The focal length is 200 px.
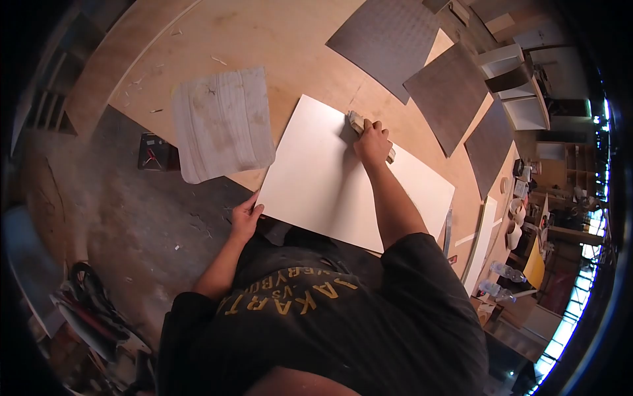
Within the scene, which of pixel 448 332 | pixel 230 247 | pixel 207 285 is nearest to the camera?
pixel 448 332

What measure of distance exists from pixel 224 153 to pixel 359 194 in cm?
46.3

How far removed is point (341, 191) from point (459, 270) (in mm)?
873

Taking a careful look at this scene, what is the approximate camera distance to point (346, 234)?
2.066 ft

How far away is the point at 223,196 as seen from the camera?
4.223 feet

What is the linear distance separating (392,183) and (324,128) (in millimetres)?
261

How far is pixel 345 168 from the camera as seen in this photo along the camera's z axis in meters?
0.605

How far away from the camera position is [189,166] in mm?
231

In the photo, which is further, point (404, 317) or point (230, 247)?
point (230, 247)

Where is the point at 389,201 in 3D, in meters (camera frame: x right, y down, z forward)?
(0.160, 0.004, 0.410)

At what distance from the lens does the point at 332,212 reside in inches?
24.06

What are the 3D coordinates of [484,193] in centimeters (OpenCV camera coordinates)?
(96.6, -3.8, 85.5)

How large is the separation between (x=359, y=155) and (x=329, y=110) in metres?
0.169

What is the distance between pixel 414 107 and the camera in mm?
656

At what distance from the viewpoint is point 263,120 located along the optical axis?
0.833 feet

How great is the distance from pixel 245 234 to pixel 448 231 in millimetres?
856

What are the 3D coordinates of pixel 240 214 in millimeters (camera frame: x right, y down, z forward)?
(-197, 39, 520)

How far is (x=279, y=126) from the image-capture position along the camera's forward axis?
1.795 ft

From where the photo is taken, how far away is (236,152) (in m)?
0.251

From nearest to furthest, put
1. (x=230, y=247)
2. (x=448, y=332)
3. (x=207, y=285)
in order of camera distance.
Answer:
1. (x=448, y=332)
2. (x=207, y=285)
3. (x=230, y=247)

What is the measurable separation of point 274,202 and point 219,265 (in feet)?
0.756

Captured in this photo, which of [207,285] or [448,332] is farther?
[207,285]
